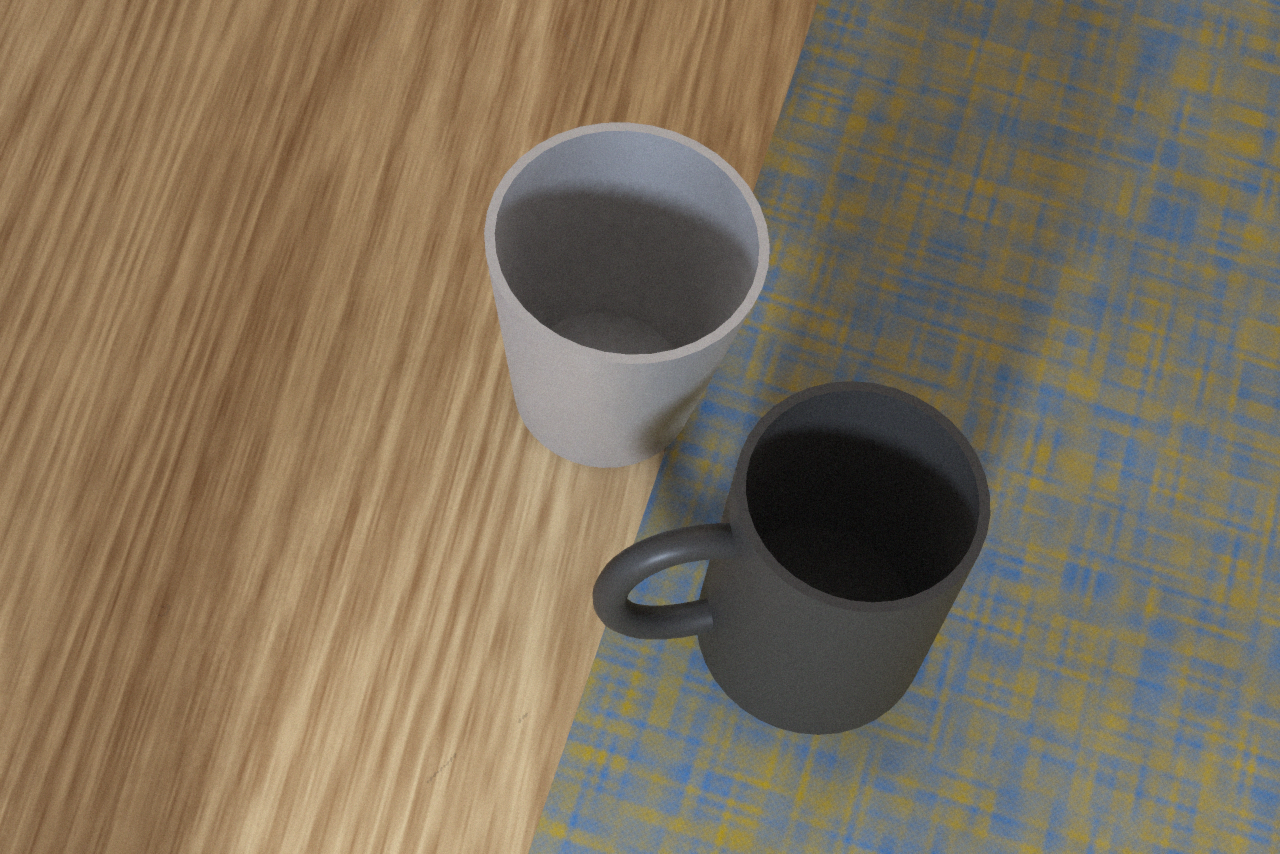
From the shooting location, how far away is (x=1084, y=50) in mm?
824

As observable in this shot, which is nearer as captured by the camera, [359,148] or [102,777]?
[102,777]

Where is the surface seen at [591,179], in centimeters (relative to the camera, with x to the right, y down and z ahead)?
(-1.5, -7.4, 69.6)

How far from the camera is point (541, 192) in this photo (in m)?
0.688

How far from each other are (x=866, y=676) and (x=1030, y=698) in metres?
0.075

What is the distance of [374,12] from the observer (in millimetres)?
803

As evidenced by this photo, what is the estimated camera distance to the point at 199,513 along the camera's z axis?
707 mm

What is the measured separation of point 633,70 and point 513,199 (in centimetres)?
14.3

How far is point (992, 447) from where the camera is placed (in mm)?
743

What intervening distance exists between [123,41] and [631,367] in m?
0.251

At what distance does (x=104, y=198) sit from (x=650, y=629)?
23.9 cm

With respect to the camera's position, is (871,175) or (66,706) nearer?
(66,706)

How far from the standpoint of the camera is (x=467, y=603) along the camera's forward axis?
0.701 meters

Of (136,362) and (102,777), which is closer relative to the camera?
(102,777)

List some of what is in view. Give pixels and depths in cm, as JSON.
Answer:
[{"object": "mug", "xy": [841, 530], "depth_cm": 71.8}]

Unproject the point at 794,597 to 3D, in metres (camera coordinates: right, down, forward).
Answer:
(0.041, 0.045, 0.616)

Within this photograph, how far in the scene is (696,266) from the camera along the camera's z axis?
71.2 centimetres

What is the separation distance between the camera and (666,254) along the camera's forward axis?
719 mm
